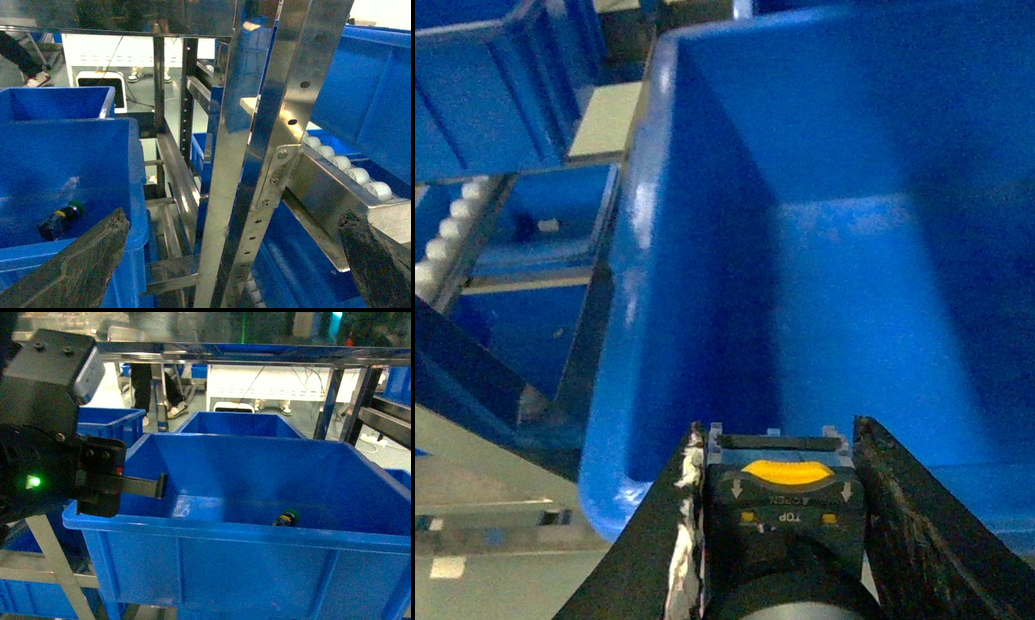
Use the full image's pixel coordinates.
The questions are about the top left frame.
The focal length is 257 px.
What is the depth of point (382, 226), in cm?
26.6
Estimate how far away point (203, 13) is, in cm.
18.7
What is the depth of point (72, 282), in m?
0.07
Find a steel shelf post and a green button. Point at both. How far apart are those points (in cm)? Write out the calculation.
Steel shelf post: pixel (269, 148), depth: about 34.5 cm
Green button: pixel (61, 220), depth: about 47.3 cm
Difference in the image plane: about 37.8 cm
Depth difference = 47.3 - 34.5 = 12.8 cm
Distance = sqrt(difference in the image plane^2 + depth difference^2) = sqrt(37.8^2 + 12.8^2) = 39.9 cm
